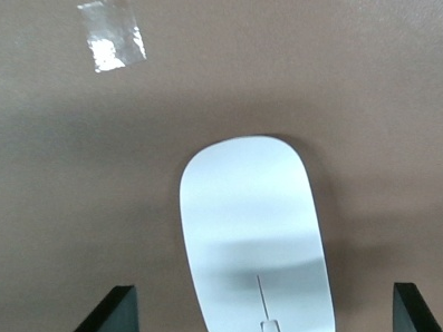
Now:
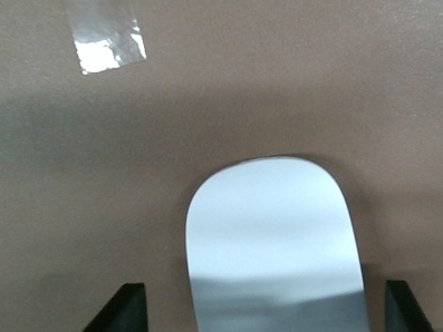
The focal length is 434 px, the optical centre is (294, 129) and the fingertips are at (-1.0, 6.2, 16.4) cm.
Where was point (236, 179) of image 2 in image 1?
[219, 156]
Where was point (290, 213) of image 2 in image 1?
[263, 181]
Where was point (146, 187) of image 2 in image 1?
[147, 163]
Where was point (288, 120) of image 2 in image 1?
[261, 107]
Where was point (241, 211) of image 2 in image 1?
[223, 179]
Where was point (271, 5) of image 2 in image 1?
[245, 14]
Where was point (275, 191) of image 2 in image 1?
[250, 166]
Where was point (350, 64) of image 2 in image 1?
[310, 60]
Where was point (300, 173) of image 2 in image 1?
[271, 150]
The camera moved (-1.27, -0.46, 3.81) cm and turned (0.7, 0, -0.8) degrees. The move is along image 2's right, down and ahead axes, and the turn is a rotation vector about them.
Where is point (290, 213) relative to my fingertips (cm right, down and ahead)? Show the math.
In image 1: (263, 181)
Lens distortion: small
Corrected for the turn = (263, 181) rotated by (-0.7, 0, 0.8) degrees = (262, 186)
Disparity in x = 262 − 290 = -28 px
Pixels from centre = 262 − 294 = -32 px
Depth = (focal length × move right − pixels from centre × move ahead) ÷ disparity = (434 × (-1.27) − (-32) × 3.81) ÷ (-28) = (-551.18 − (-121.92)) ÷ (-28) = -429.26 ÷ (-28) = 15.3 cm
Right of the camera = (x − centre x) × depth ÷ focal length = (290 − 294) × 15.3 ÷ 434 = -0.1 cm
Down from the camera = (y − centre y) × depth ÷ focal length = (213 − 129) × 15.3 ÷ 434 = 3.0 cm
From the fingertips = (right, down, depth) − fingertips = (-0.1, 3.0, 15.3) − (-1.0, 6.2, 16.4) = (0.9, -3.2, -1.1) cm
Between the fingers? no
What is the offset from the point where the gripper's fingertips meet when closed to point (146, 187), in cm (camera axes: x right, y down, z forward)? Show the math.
In image 1: (147, 163)
Lens distortion: small
Corrected for the turn = (147, 163) rotated by (-0.7, 0, 0.8) degrees = (146, 166)
Disparity in y = 166 − 187 = -21 px
Pixels from centre = 166 − 129 = 37 px
Depth = (focal length × move down − pixels from centre × move ahead) ÷ disparity = (434 × (-0.46) − 37 × 3.81) ÷ (-21) = (-199.64 − 140.97) ÷ (-21) = -340.61 ÷ (-21) = 16.2 cm
Right of the camera = (x − centre x) × depth ÷ focal length = (146 − 294) × 16.2 ÷ 434 = -5.5 cm
Down from the camera = (y − centre y) × depth ÷ focal length = (187 − 129) × 16.2 ÷ 434 = 2.2 cm
From the fingertips = (right, down, depth) − fingertips = (-5.5, 2.2, 16.2) − (-1.0, 6.2, 16.4) = (-4.5, -4.0, -0.2) cm
Between the fingers? no
